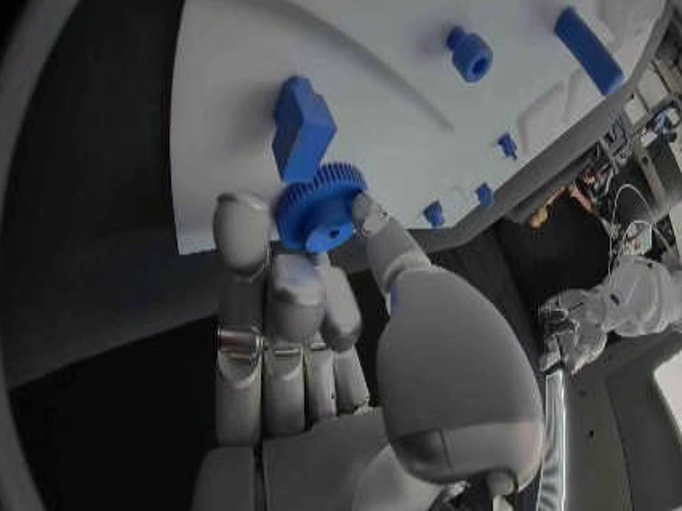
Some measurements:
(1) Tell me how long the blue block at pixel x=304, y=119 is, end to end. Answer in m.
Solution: 0.031 meters.
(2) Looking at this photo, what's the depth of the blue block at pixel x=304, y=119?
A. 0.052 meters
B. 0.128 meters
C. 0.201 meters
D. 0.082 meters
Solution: A
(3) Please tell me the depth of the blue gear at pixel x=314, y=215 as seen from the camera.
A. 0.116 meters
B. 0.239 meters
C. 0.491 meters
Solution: A
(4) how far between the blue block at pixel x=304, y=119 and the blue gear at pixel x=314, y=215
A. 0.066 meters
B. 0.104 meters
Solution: A
